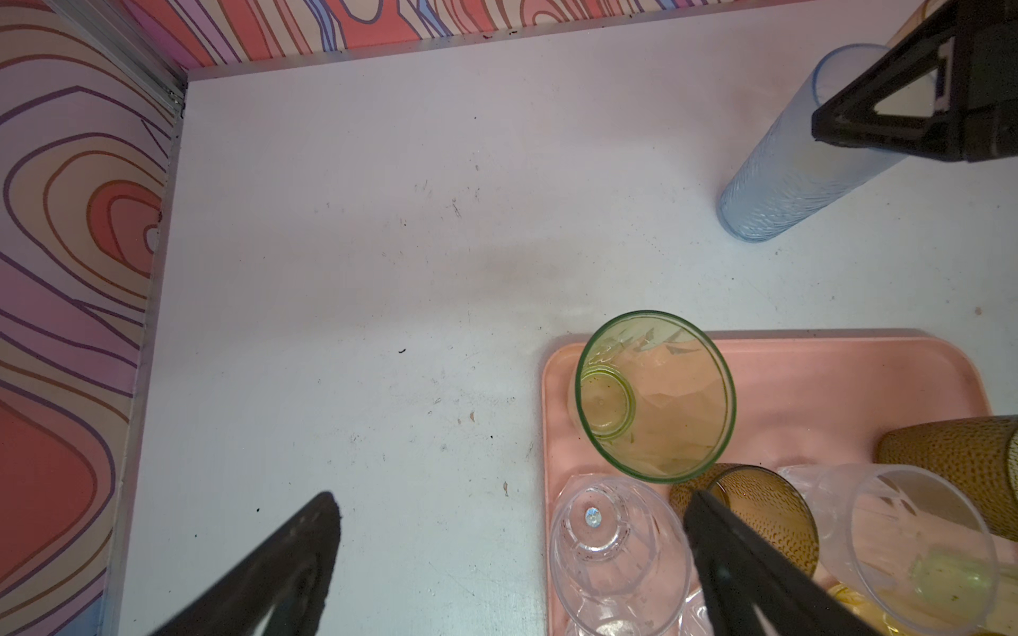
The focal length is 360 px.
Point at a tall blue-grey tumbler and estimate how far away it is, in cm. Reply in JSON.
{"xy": [797, 173], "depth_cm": 26.6}
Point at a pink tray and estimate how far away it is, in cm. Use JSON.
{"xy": [825, 394], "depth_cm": 31.8}
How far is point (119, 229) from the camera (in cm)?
38.9
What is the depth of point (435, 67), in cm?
42.7
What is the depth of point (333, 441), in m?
0.321
